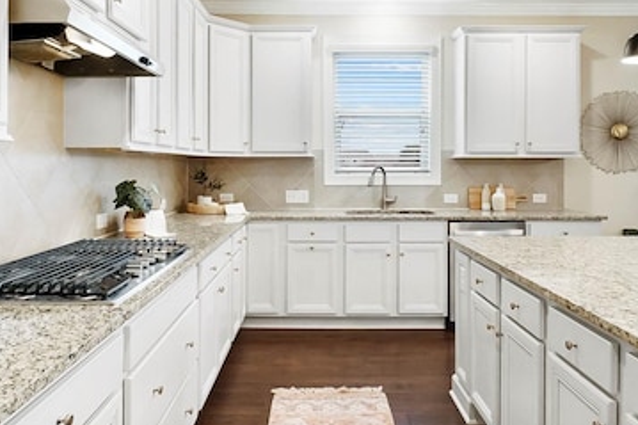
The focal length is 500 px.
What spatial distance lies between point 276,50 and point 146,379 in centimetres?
311

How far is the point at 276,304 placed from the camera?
13.1 feet

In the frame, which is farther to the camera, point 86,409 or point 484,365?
point 484,365

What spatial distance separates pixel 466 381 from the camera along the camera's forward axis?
8.55 feet

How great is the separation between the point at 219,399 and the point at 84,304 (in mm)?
1661

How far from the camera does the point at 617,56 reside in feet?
14.3

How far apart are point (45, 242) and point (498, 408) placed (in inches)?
78.1

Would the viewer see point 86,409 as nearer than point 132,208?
Yes

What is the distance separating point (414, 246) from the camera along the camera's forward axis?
3920 millimetres

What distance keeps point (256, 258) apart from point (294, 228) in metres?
0.37

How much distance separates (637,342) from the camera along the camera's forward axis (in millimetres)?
1124

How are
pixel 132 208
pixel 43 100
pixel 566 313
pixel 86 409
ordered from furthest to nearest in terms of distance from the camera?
pixel 132 208, pixel 43 100, pixel 566 313, pixel 86 409

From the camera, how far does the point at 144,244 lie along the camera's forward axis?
2.25 meters

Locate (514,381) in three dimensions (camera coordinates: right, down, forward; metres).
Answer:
(0.74, 0.63, 1.95)

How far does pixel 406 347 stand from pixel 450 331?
52cm

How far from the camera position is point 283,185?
14.8 ft

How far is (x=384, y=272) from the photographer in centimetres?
394

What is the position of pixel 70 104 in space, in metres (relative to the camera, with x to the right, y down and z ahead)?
(-1.14, -0.50, 2.27)

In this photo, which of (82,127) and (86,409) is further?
(82,127)

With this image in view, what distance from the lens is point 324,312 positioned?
3.98 metres

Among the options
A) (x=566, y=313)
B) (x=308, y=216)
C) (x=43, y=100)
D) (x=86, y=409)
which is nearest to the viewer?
(x=86, y=409)

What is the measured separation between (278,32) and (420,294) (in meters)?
2.42

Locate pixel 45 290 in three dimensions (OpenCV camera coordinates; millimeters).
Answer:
(-766, 212, 1445)
